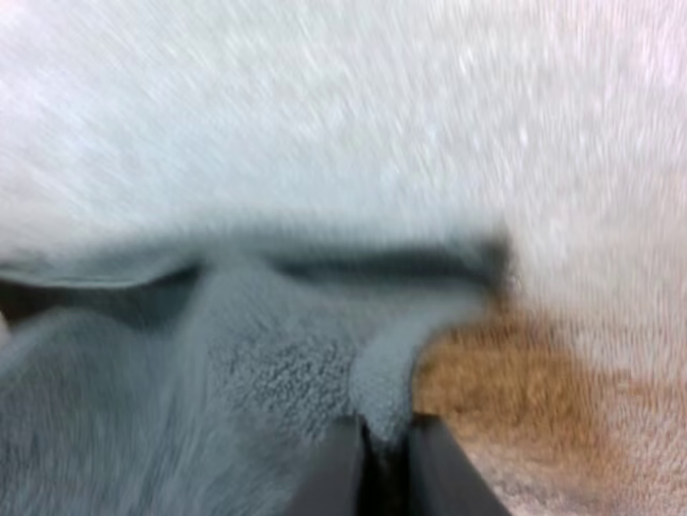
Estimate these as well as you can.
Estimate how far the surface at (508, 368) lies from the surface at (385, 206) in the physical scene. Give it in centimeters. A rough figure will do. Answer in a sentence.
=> The surface at (385, 206) and the surface at (508, 368) sit about 10 centimeters from each other.
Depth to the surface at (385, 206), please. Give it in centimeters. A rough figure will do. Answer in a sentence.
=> The range from the camera to the surface at (385, 206) is 33 centimeters.
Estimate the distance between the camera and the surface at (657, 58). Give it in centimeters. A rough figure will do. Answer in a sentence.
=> Seen from the camera, the surface at (657, 58) lies at a depth of 31 centimeters.
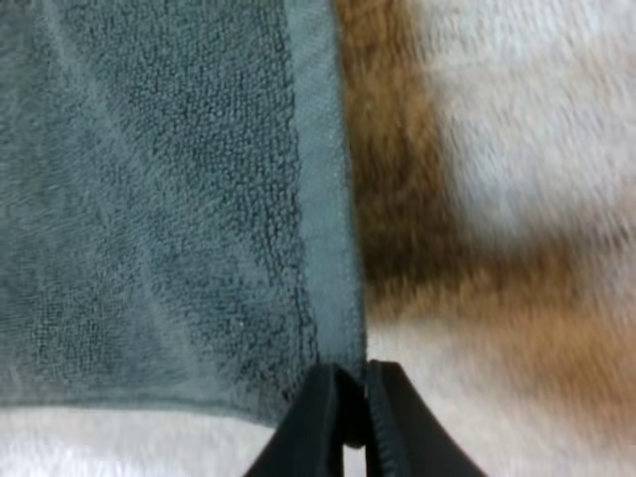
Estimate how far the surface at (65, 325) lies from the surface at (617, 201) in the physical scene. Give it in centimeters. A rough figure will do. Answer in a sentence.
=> The surface at (617, 201) and the surface at (65, 325) sit about 16 centimeters from each other.
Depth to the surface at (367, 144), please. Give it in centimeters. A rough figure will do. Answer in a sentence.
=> The range from the camera to the surface at (367, 144) is 18 centimeters.
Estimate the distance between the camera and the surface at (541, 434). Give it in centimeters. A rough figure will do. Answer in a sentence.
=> Seen from the camera, the surface at (541, 434) lies at a depth of 17 centimeters.
